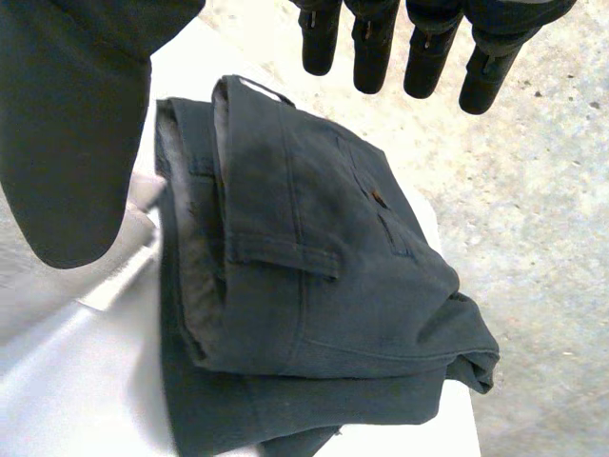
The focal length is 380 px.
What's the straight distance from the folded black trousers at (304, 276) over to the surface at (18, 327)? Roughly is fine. 12 cm
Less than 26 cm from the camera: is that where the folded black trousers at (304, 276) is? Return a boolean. true
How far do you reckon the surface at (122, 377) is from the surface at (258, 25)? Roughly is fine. 53 cm
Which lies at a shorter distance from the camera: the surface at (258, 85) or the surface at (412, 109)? the surface at (258, 85)
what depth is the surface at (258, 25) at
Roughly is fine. 55 cm
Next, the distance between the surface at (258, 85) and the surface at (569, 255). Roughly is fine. 62 cm
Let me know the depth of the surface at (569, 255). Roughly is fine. 62 cm
